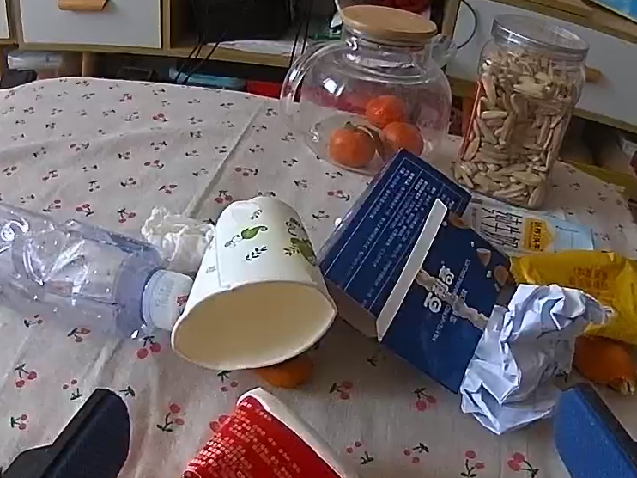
Q1. Please say whether the yellow packet appears left or right of the blue box seen at 407,270 in the photo.
[1] right
[2] left
A1. [1]

Q2. Does the width of the blue box seen at 407,270 fall short of 7 centimeters?
[1] No
[2] Yes
A2. [1]

Q3. quick one: does the blue box seen at 407,270 move right or left to get to the paper cup?
[1] right
[2] left
A3. [2]

